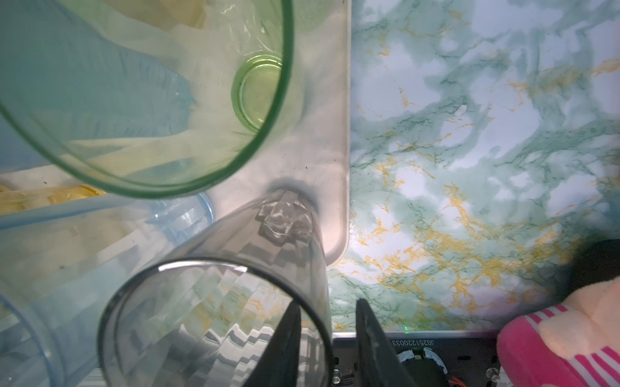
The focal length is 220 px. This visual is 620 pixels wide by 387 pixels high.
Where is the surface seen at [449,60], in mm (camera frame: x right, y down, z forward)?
(103, -101, 184)

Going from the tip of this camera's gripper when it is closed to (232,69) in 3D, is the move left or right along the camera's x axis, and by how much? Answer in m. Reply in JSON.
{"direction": "left", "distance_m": 0.078}

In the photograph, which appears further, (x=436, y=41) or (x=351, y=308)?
(x=351, y=308)

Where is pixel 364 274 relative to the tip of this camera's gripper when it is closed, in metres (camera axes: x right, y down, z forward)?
(0.040, 0.036, 0.136)

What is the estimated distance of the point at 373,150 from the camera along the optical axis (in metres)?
0.200

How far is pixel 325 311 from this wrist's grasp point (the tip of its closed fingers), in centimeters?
0.2

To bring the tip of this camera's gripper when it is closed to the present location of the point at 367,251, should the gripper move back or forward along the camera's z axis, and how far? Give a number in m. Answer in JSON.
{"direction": "forward", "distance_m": 0.130}

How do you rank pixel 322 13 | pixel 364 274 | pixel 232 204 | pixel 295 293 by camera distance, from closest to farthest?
pixel 295 293 < pixel 322 13 < pixel 232 204 < pixel 364 274

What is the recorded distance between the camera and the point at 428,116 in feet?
0.637

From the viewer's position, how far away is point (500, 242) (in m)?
0.223

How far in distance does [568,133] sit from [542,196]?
0.188 feet

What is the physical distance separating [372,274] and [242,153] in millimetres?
206

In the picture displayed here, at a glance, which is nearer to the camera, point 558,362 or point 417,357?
point 558,362

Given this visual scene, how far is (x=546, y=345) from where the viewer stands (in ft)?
0.627

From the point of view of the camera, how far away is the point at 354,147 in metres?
0.200

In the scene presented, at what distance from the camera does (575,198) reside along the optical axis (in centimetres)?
21.3

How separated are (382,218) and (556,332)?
6.64 inches

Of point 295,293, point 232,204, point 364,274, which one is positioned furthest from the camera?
point 364,274

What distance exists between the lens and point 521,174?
0.207 metres

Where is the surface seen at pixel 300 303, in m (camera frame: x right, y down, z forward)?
(-0.010, 0.042, 0.083)

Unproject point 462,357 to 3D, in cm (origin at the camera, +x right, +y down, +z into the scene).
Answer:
(15.3, 18.2, 24.8)

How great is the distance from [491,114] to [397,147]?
3.39 inches

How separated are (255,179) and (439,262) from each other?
0.201 metres

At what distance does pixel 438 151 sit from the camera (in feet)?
0.660

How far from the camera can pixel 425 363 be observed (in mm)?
243

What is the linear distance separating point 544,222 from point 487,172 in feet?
0.270

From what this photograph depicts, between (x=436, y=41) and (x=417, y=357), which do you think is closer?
(x=436, y=41)
